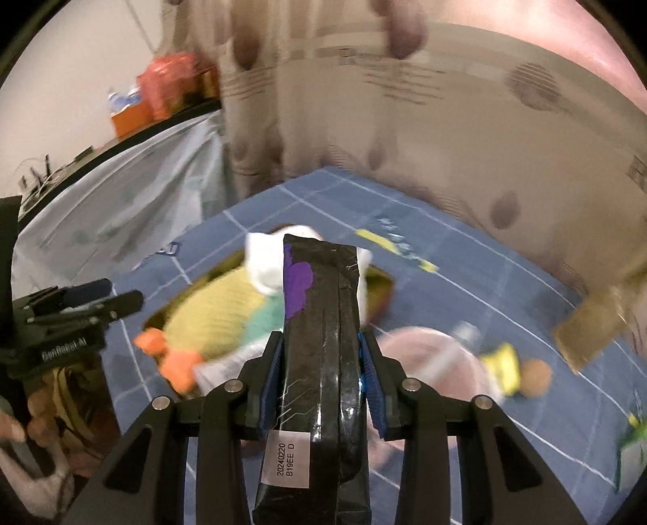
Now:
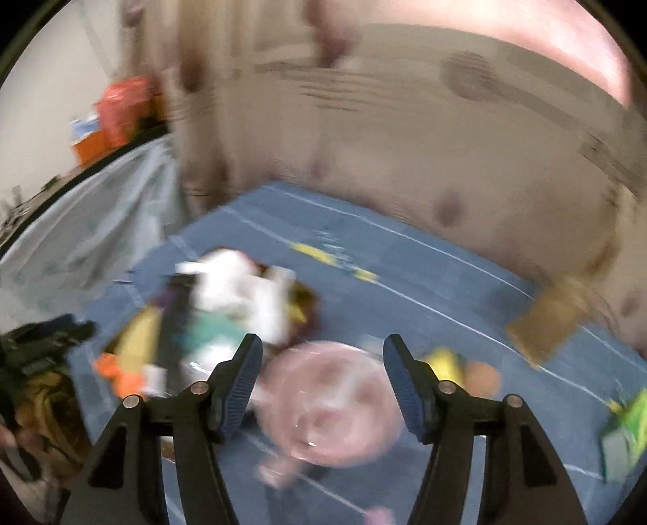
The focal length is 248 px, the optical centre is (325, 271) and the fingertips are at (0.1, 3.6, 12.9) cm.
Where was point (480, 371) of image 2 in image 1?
[536, 369]
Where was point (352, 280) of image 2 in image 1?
[414, 270]
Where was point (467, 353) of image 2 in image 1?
[522, 352]
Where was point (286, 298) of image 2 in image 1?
[363, 278]
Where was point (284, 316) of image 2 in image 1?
[363, 295]
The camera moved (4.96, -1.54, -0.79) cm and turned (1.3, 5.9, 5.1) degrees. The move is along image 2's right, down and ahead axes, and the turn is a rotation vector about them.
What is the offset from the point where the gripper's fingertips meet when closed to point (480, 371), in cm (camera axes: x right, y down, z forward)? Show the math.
In image 1: (536, 369)
Lens distortion: too large to triangulate
Depth by eye ≈ 20.4 cm
Right of the camera ≈ 16.0 cm
Down from the camera ≈ 10.3 cm
From the fingertips = (right, down, depth) - fingertips = (16.0, 10.3, 20.4) - (0.1, 3.6, 12.9) = (15.9, 6.7, 7.5) cm
If I closed now, would that point be between the fingertips? no
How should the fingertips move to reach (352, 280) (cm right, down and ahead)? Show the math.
In image 1: (414, 270)
Lens distortion: too large to triangulate
Depth by eye ≈ 33.5 cm
Right of the camera = (x - centre x) × depth / focal length = (352 - 325) × 33.5 / 248 = 3.6 cm
Down from the camera = (y - centre y) × depth / focal length = (280 - 271) × 33.5 / 248 = 1.2 cm
From the fingertips = (right, down, depth) - fingertips = (3.6, 1.2, 33.5) - (0.1, 3.6, 12.9) = (3.5, -2.4, 20.6) cm
If I closed now, would that point be between the fingertips? no
